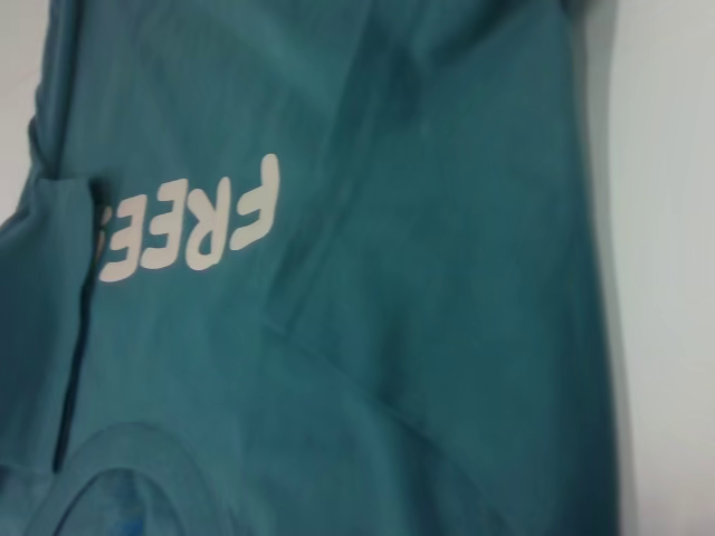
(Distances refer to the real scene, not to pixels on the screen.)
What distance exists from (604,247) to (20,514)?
38.1 centimetres

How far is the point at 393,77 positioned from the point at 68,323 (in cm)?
26.6

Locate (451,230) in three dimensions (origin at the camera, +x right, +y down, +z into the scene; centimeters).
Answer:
(3.4, -1.5, 26.4)

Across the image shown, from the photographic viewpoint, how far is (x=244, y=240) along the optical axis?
13.65 inches

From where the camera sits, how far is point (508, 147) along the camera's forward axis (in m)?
0.256

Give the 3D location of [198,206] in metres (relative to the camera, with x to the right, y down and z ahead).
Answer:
(-0.094, -0.036, 0.382)

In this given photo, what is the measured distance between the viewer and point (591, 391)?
0.214 m

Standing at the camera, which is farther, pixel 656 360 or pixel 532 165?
pixel 532 165

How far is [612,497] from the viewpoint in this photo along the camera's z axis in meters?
0.203

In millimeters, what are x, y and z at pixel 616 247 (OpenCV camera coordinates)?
(83, -7, 223)

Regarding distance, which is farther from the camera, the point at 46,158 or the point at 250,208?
the point at 46,158

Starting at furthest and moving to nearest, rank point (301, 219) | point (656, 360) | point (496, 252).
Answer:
point (301, 219) > point (496, 252) > point (656, 360)

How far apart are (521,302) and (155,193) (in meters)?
0.262

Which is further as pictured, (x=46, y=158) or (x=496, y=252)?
(x=46, y=158)

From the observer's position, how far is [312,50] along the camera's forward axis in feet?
1.152

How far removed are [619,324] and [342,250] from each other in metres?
0.125

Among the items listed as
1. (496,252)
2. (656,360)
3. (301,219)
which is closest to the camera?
(656,360)

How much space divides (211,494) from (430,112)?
0.198 meters

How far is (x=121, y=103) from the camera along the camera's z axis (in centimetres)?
47.5

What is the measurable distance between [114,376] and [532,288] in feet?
0.853

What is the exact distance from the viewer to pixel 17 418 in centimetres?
44.5

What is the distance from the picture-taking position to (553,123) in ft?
0.809

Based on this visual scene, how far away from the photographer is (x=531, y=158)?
0.815 ft
